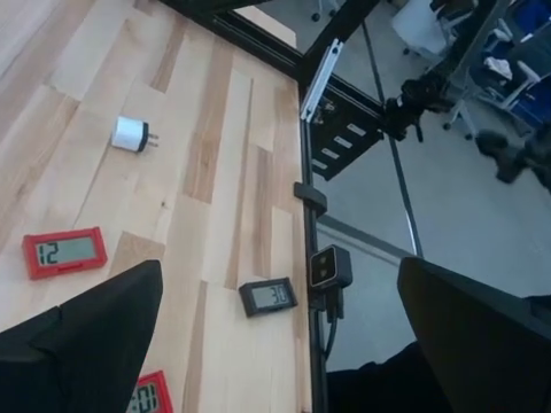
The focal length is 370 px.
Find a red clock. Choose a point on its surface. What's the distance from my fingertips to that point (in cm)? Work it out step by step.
Where the fingertips would meet: pixel (286, 275), depth ≈ 11.0 cm
Red clock: pixel (69, 251), depth ≈ 32.8 cm
Ahead = object depth - fingertip depth = 32.8 - 11.0 = 21.8 cm
Right of the fingertips ≈ -17.1 cm
Down from the fingertips ≈ 1.7 cm
Distance = √(ahead² + right² + down²) = √(21.8² + (-17.1)² + 1.7²) = 27.8 cm
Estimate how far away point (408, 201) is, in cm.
254.2
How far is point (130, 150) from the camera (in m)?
0.436
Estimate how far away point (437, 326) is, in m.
0.088
